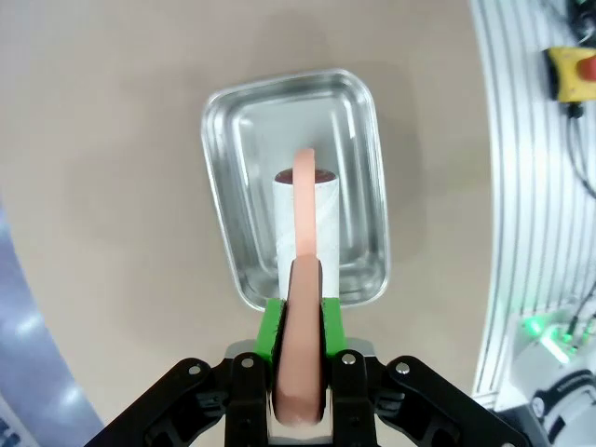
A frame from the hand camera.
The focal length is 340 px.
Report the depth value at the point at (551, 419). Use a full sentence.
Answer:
In camera coordinates, the point at (551, 419) has a depth of 36.0 cm.
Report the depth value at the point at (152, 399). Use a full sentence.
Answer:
In camera coordinates, the point at (152, 399) has a depth of 8.6 cm.
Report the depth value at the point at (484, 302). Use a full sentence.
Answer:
In camera coordinates, the point at (484, 302) has a depth of 32.4 cm.
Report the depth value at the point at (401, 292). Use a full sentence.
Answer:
In camera coordinates, the point at (401, 292) has a depth of 32.8 cm.
